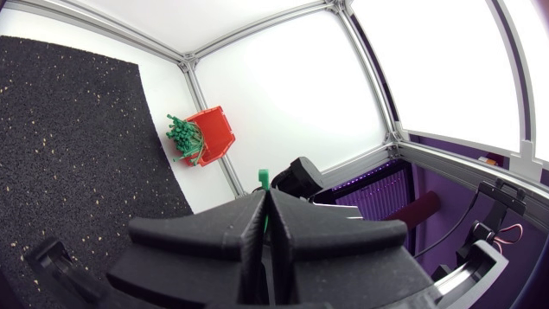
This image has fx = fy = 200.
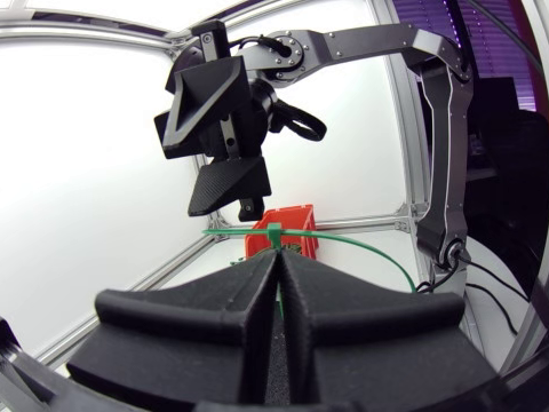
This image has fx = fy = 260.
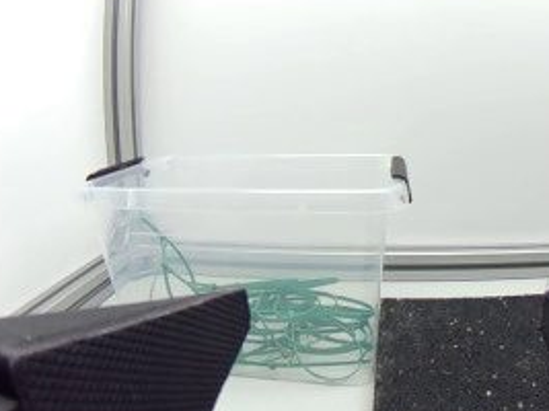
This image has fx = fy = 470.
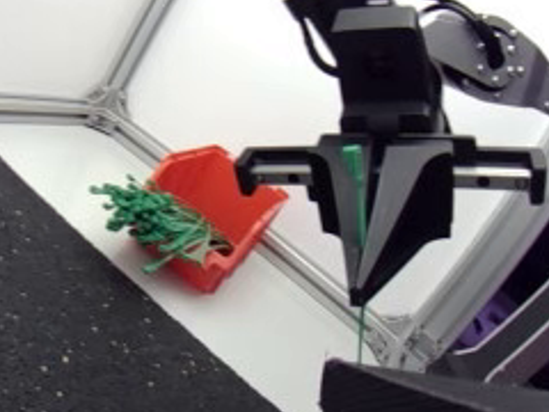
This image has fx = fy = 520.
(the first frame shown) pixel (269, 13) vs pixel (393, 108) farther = pixel (393, 108)
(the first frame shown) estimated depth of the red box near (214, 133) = 27.5 inches
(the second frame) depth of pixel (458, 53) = 10.0 inches
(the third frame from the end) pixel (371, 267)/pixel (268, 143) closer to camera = pixel (371, 267)
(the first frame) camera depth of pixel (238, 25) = 26.7 inches
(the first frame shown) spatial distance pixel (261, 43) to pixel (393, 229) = 34.0 inches
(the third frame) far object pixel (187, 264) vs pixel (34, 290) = pixel (34, 290)
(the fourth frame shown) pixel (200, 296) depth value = 25.3 inches
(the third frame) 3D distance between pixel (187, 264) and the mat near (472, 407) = 9.9 inches
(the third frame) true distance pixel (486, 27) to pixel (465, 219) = 10.4 inches
